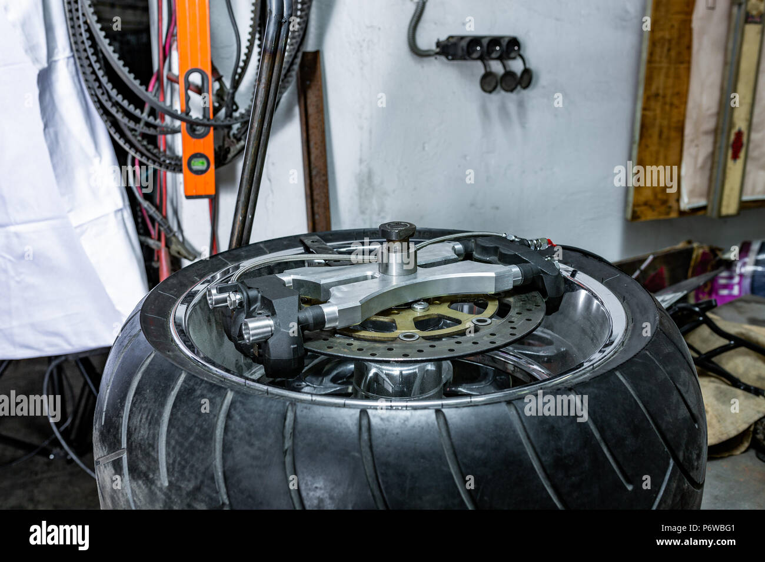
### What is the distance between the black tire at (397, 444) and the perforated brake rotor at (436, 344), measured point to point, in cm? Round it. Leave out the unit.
19

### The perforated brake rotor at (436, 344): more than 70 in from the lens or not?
no

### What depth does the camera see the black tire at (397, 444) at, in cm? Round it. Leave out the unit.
97

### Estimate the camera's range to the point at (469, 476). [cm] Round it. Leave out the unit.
97

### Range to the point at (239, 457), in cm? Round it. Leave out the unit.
99

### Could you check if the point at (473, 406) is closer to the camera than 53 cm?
no

